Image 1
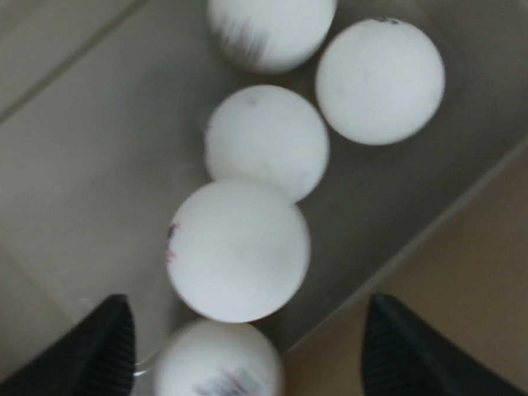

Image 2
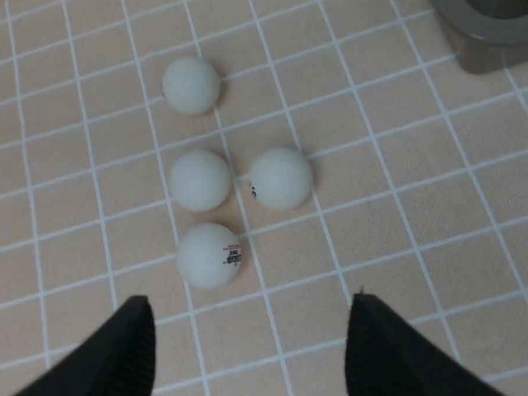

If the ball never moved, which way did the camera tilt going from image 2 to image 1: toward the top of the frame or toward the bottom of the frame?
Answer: toward the bottom of the frame
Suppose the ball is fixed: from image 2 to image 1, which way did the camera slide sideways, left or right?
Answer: left
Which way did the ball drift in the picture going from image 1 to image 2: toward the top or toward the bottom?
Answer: toward the bottom
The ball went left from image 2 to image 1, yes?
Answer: no
